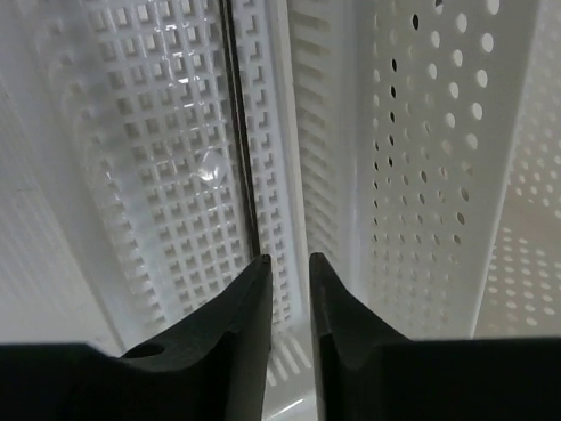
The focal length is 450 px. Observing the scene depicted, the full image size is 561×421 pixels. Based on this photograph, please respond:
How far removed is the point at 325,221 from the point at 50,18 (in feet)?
0.44

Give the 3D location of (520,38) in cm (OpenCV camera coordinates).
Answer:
(5.6, -4.0, 10.1)

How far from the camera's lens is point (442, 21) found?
11.9 centimetres

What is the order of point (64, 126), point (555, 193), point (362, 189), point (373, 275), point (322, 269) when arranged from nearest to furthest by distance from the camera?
point (322, 269), point (64, 126), point (362, 189), point (373, 275), point (555, 193)

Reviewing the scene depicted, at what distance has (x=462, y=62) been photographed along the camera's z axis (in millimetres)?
118

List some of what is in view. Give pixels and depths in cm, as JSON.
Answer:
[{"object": "basket", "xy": [157, 100], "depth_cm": 16.8}, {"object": "dark chopstick", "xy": [237, 123], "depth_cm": 18.5}]

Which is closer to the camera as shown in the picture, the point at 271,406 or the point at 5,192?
the point at 5,192

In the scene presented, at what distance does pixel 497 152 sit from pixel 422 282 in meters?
0.07

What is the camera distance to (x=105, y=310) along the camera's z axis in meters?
0.21

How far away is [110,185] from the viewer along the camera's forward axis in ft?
0.58

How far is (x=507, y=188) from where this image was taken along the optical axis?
268mm

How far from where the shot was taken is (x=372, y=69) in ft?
0.50

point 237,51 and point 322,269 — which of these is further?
point 237,51

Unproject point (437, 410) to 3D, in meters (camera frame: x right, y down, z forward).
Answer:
(0.011, 0.014, 0.030)

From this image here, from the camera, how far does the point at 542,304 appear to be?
0.21m

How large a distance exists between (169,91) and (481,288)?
0.13 meters

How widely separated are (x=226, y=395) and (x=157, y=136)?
0.13m

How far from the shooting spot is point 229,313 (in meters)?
0.10
